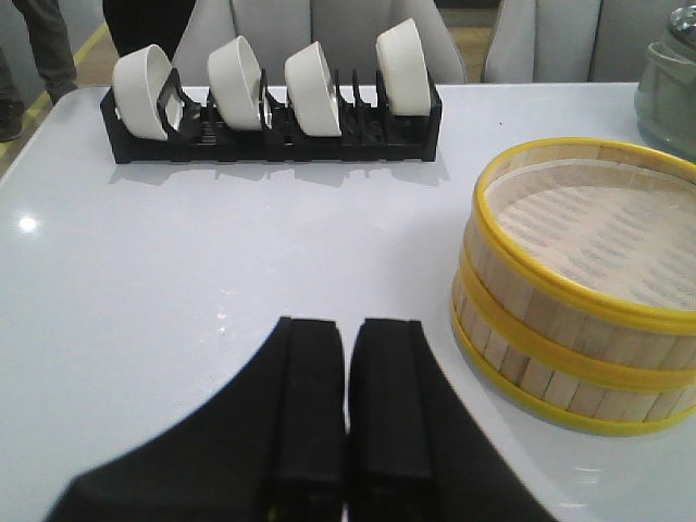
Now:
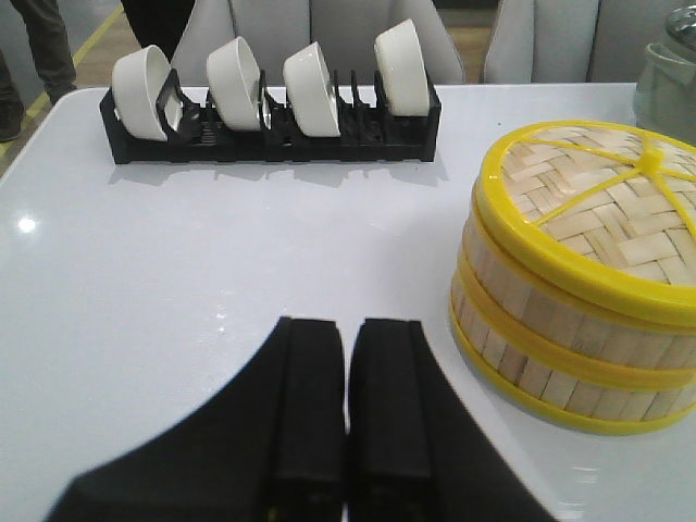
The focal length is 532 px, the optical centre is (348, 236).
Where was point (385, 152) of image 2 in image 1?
[386, 152]
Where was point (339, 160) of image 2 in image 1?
[340, 160]
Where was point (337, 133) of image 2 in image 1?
[338, 132]
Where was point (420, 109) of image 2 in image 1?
[421, 108]
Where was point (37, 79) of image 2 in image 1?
[38, 79]
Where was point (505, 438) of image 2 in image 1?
[506, 439]
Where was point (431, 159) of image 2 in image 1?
[432, 158]
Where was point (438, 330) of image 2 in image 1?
[439, 329]
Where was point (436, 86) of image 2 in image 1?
[437, 85]
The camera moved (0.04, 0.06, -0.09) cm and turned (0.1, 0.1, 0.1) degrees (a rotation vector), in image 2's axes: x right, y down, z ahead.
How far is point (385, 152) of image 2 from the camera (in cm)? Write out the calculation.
Match in image 1: (386, 152)
Lens distortion: small
Without the rotation = (386, 152) rotated by (-0.1, -0.1, -0.1) degrees = (385, 153)
Shift in y = 153 - 152 = 1 px, too small to triangulate
Estimated depth ≈ 68.2 cm
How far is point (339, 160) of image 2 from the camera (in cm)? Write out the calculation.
Match in image 1: (340, 160)
Lens distortion: small
Without the rotation = (340, 160) rotated by (-0.1, -0.1, -0.1) degrees = (339, 161)
Shift in y = 161 - 160 = 1 px, too small to triangulate
Estimated depth ≈ 68.6 cm
